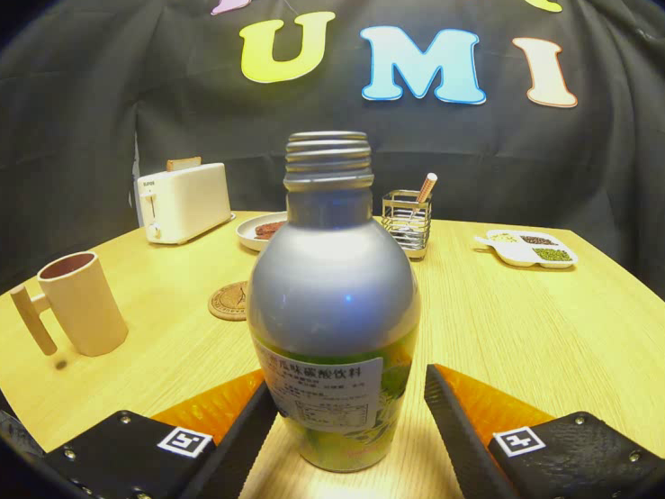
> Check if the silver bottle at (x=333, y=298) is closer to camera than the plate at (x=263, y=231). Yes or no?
Yes.
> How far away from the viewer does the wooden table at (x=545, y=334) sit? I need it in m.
It's about 0.215 meters away.
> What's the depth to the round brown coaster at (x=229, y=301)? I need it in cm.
Around 31.3 centimeters.
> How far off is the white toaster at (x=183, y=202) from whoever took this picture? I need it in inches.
It's 22.5 inches away.
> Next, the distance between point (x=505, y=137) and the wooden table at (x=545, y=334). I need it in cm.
Roughly 59.8 centimeters.
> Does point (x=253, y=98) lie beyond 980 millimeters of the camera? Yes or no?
No.
